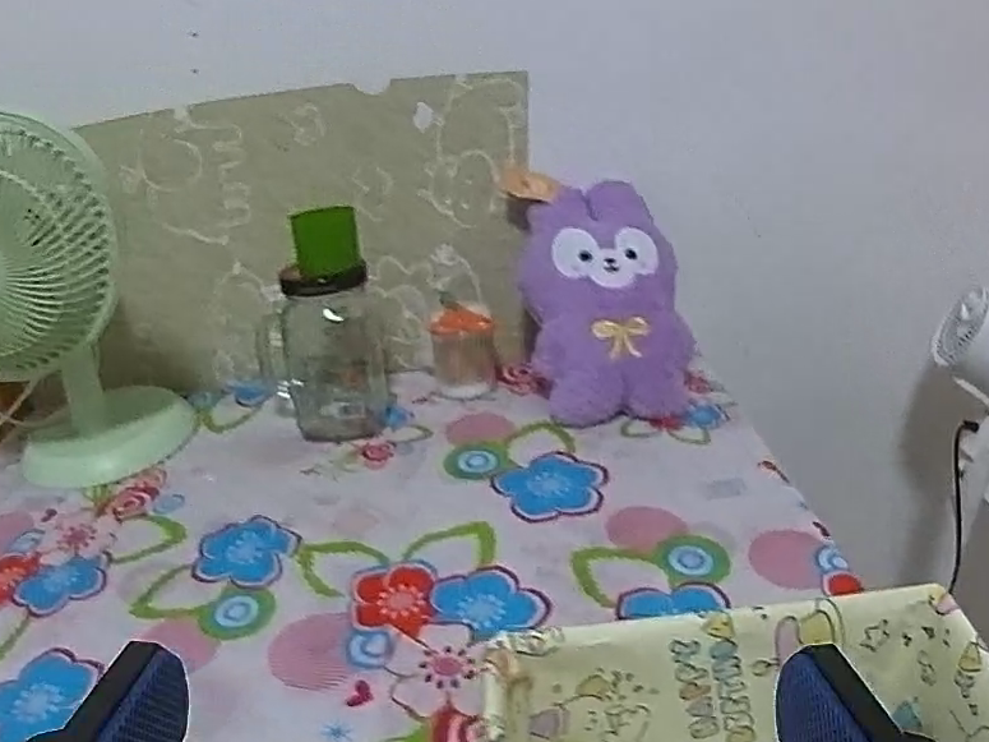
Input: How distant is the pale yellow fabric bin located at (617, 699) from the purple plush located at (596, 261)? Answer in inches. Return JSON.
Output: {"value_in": 16.8}
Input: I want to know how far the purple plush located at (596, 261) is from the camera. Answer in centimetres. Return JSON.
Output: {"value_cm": 63.8}
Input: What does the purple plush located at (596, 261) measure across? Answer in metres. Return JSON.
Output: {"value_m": 0.120}
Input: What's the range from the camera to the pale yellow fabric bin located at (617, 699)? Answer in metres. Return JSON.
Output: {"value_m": 0.294}
